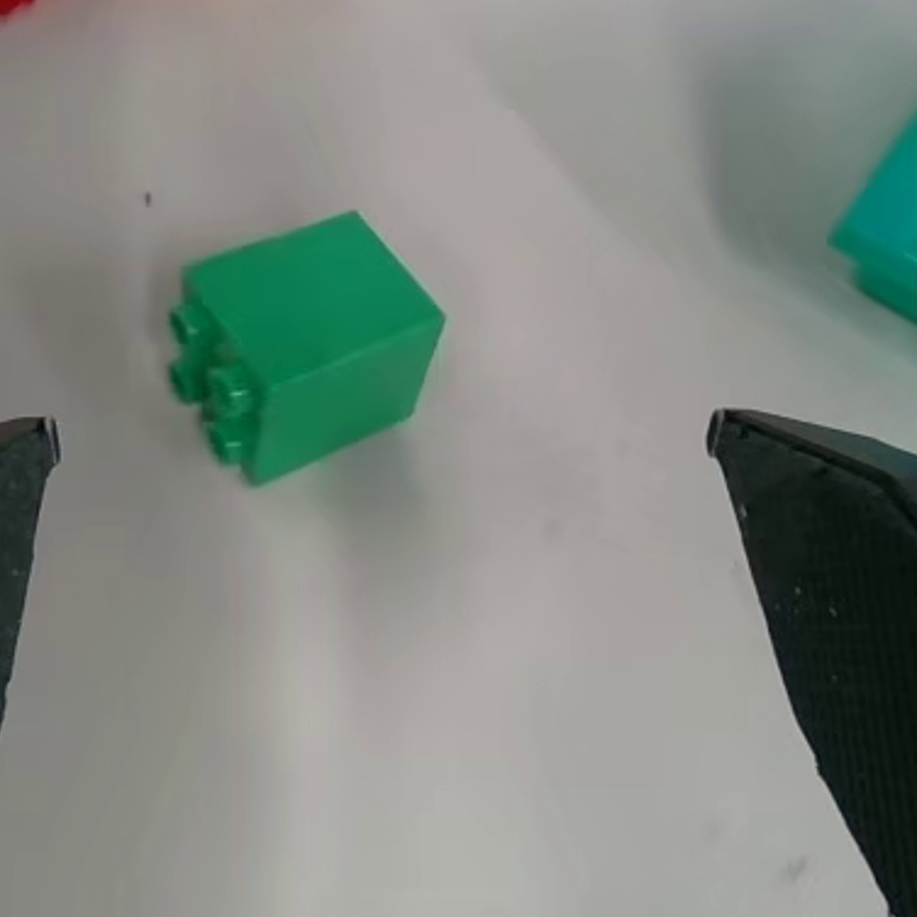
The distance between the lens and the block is 172 mm.
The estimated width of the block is 52 mm.
